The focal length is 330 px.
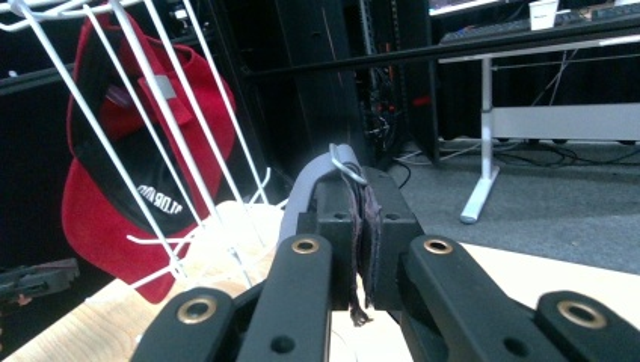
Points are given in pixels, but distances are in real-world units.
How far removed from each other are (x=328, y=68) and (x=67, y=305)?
4.002 feet

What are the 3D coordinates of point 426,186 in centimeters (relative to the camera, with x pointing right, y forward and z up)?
(58.5, 179.5, -3.2)

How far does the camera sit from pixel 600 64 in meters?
1.463

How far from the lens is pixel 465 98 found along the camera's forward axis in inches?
78.31

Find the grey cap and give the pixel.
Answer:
(302, 187)

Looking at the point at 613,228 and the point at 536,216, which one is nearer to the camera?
the point at 613,228

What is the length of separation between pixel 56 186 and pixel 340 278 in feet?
4.185

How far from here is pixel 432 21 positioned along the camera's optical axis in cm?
152.9

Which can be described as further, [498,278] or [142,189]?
[498,278]

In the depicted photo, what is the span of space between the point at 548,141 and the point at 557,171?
0.309 metres

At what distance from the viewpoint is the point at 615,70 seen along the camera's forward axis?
145.2cm

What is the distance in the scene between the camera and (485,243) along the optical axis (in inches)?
52.00

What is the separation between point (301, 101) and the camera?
5.464 feet

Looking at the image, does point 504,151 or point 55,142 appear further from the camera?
point 504,151

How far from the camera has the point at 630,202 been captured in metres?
1.331

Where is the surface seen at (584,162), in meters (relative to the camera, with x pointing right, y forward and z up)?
(1.336, 1.638, 0.093)

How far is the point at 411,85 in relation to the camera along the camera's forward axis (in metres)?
1.853

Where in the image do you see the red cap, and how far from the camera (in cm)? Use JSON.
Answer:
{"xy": [113, 187], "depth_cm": 36.3}

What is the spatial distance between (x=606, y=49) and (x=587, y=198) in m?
0.660
